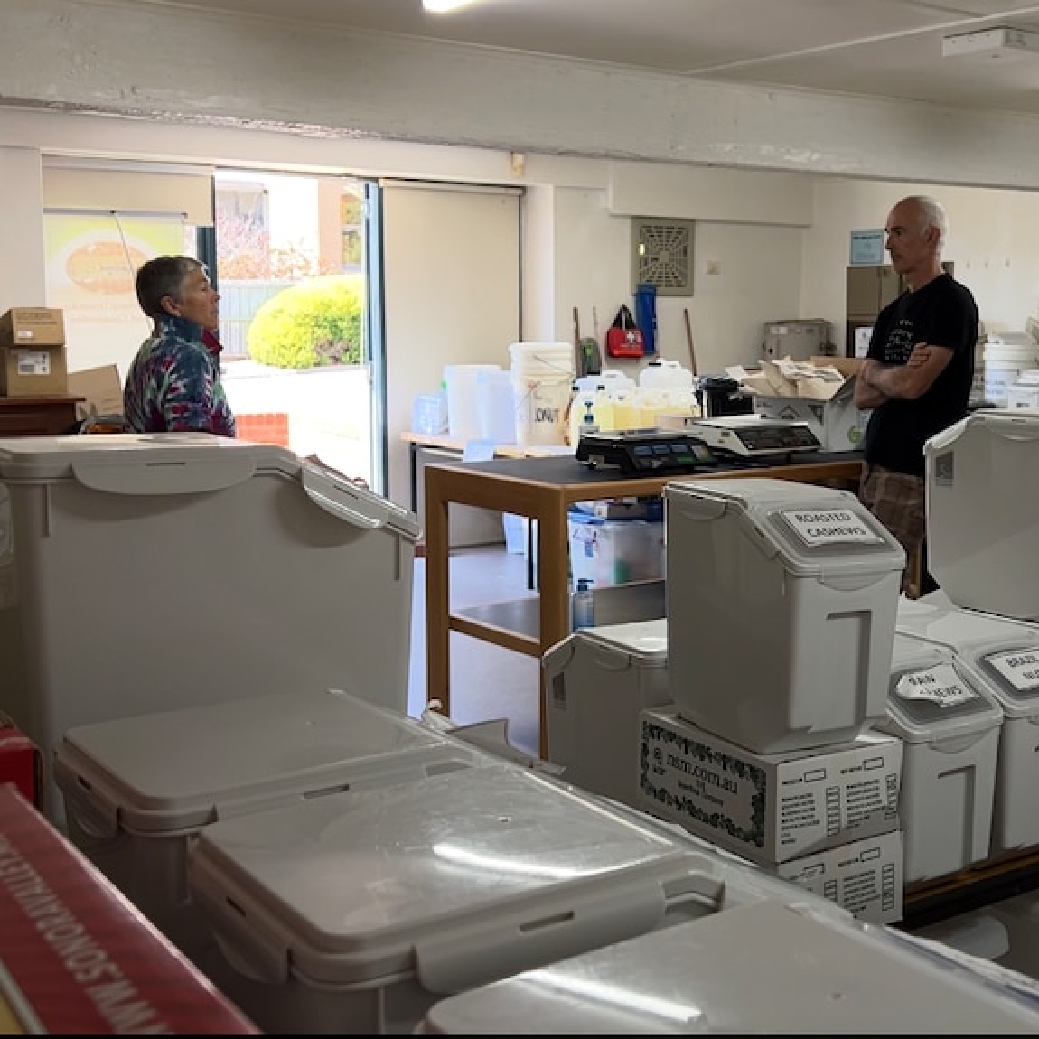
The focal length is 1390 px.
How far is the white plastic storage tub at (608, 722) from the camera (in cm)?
289.6
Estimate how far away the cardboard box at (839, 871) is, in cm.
255.5
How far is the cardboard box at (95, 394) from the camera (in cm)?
702.0
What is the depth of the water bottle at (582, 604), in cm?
459.4
